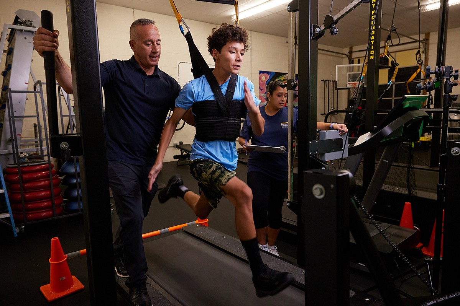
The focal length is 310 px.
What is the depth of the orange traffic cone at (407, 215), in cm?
313.9
